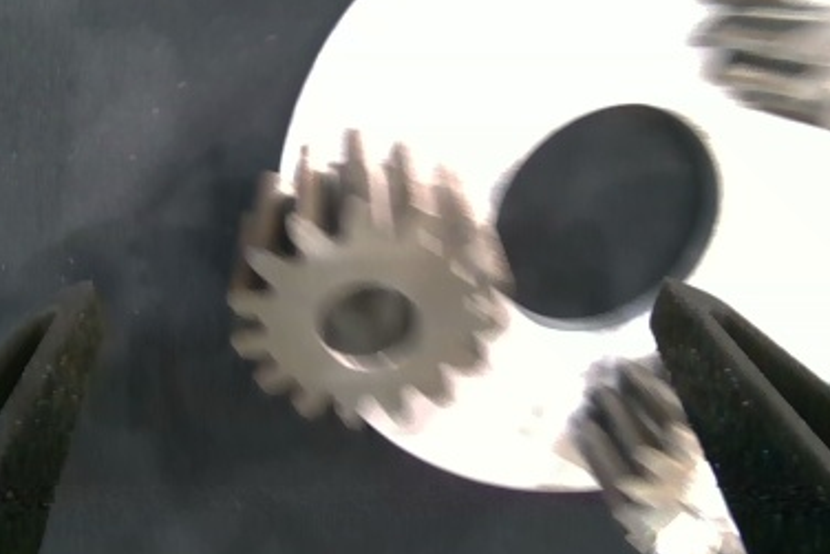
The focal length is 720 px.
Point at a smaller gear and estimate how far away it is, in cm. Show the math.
Pixel: (371, 268)
Opposite edges: (246, 357), (465, 215)
Size in pixels = √((465 − 246)² + (357 − 215)²) = 261 px
Real size ≈ 4.0 cm
Depth = focal length × real size ÷ size in pixels = 720 × 4.0 ÷ 261 = 11.0 cm
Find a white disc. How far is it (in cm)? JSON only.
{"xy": [504, 36], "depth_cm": 13.6}
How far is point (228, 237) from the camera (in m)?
0.16
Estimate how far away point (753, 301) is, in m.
0.16
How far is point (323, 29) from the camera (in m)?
0.14
